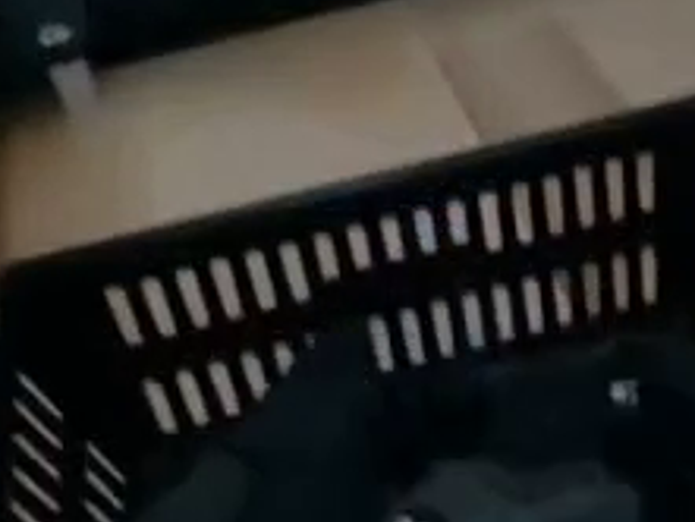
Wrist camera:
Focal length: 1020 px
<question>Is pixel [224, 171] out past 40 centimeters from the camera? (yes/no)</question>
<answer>No</answer>
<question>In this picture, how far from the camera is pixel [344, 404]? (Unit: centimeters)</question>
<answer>8.5</answer>
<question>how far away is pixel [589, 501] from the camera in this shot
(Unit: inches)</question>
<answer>7.6</answer>
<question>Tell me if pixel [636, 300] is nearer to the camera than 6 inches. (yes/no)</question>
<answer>No</answer>
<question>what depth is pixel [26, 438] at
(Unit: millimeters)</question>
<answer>179</answer>
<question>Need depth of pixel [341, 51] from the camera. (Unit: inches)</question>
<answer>12.9</answer>
